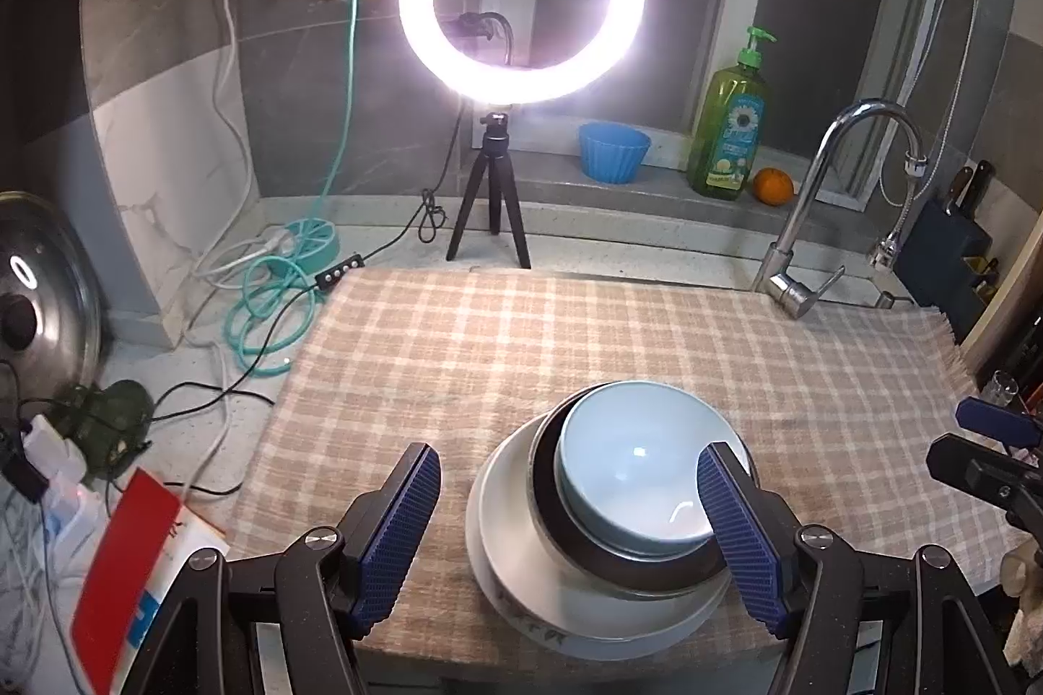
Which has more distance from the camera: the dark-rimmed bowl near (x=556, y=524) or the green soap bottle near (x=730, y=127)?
The green soap bottle
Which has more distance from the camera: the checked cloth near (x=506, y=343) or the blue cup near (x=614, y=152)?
The blue cup
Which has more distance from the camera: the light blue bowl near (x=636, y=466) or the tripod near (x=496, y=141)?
The tripod
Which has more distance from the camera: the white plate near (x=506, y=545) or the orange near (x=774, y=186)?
The orange
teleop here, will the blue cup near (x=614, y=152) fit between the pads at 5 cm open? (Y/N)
N
